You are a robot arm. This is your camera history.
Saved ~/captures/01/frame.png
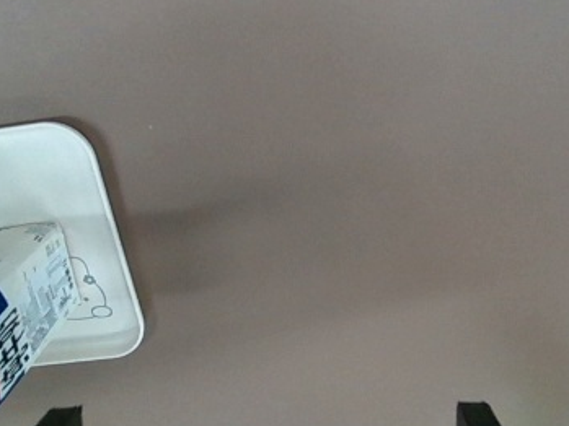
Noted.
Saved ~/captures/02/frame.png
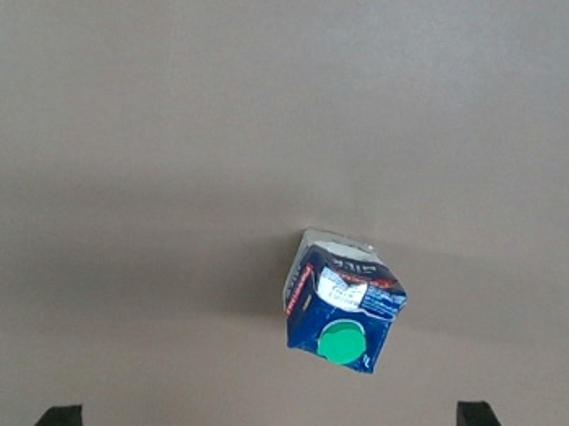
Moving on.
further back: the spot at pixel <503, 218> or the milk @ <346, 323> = spot at pixel <503, 218>
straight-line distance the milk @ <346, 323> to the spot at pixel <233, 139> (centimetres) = 25.2
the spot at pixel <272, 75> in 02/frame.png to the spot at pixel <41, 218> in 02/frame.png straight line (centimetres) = 27.6
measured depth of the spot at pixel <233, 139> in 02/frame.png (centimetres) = 62.7
